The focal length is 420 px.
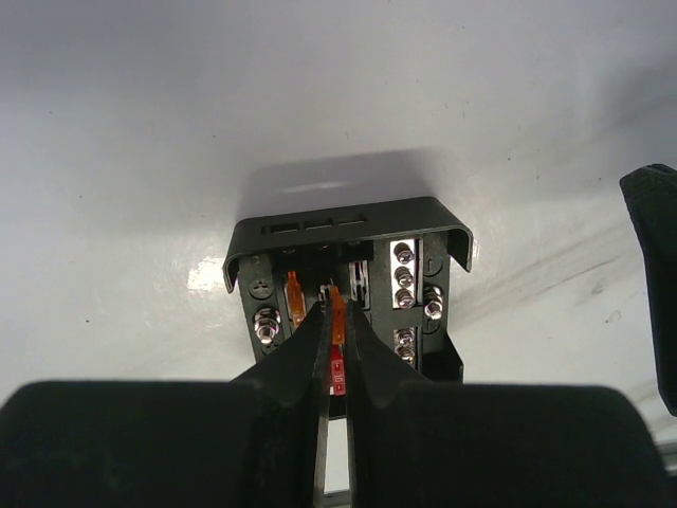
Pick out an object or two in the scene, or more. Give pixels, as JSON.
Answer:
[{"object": "orange fuse", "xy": [339, 329]}]

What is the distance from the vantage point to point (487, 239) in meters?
0.185

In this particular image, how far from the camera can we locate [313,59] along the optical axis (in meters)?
0.145

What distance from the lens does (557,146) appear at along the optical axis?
0.168 meters

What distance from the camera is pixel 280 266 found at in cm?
15.7

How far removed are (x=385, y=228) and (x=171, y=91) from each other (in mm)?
90

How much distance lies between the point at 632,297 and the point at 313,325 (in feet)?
0.603

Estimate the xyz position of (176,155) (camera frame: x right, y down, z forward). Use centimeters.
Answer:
(-6.1, -3.8, 15.6)

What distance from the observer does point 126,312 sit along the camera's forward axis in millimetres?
185

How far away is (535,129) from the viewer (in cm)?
16.5

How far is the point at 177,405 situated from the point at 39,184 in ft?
0.537

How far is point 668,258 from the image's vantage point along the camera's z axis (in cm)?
12.6

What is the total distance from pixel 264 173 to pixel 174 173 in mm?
35

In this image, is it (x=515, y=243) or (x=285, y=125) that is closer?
(x=285, y=125)

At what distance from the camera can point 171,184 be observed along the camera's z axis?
0.527ft

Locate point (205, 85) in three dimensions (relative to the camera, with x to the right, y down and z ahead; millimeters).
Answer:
(-47, -60, 146)

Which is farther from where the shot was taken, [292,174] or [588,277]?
[588,277]
